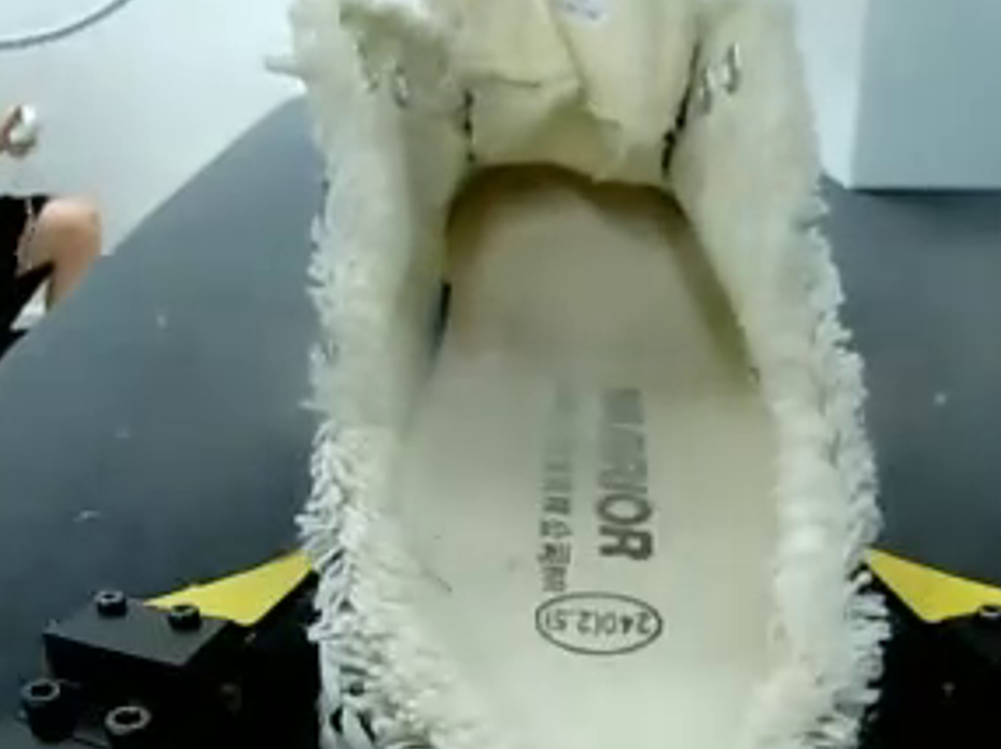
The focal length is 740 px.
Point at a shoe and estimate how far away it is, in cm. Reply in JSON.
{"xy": [596, 512], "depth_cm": 11.6}
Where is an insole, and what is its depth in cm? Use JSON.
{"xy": [586, 442], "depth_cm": 13.2}
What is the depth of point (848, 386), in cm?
9.2
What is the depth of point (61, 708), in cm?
5.4
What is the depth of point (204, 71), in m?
1.414
